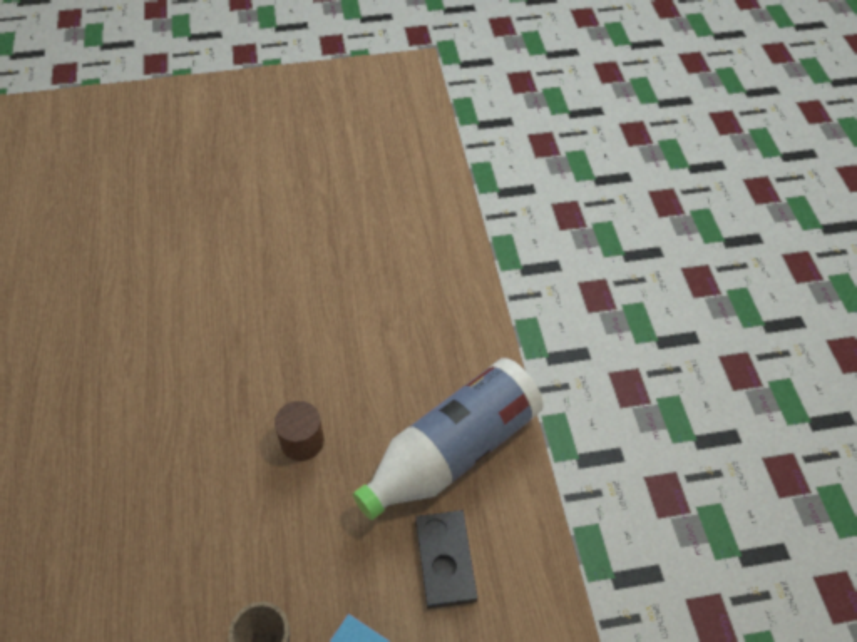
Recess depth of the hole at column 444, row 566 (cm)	1
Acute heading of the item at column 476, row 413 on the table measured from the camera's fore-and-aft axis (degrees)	49
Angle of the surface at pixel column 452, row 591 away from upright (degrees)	89
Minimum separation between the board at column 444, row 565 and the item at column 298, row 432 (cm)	12
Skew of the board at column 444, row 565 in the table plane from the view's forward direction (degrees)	8
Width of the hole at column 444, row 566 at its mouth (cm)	2
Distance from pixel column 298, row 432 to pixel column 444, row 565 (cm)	18
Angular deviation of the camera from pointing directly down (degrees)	35
